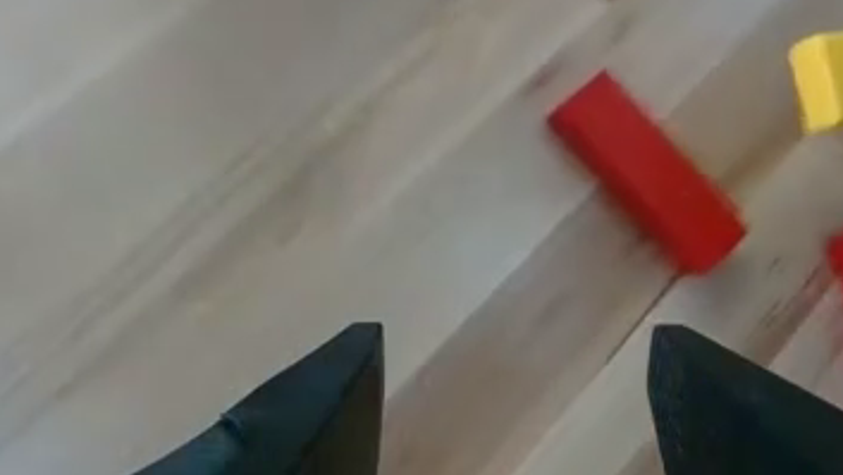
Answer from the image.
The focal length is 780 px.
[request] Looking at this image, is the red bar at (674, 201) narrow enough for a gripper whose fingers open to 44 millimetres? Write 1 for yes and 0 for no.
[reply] 1
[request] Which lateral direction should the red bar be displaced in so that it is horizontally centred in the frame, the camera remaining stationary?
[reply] left
